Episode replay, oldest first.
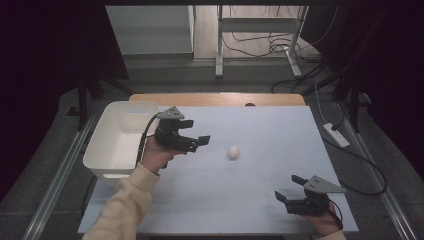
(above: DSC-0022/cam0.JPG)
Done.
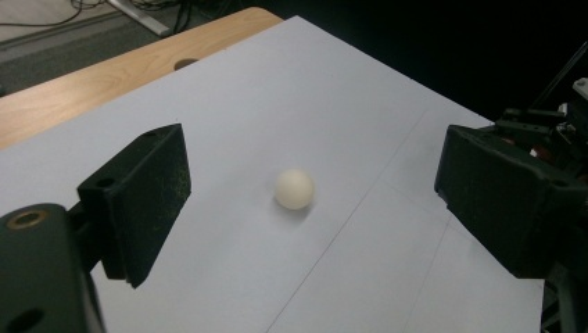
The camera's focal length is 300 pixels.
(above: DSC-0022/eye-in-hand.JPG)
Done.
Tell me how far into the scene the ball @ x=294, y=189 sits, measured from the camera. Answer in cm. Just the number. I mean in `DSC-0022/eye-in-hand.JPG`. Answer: 28.5
